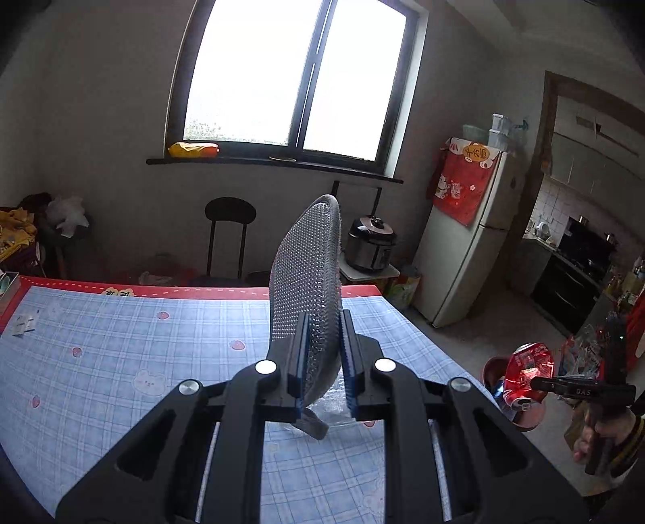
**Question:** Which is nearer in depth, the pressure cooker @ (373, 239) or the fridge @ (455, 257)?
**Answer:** The pressure cooker

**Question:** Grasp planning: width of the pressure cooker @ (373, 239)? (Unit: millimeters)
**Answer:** 252 millimeters

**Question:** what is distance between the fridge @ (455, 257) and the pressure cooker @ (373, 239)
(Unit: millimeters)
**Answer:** 705 millimeters

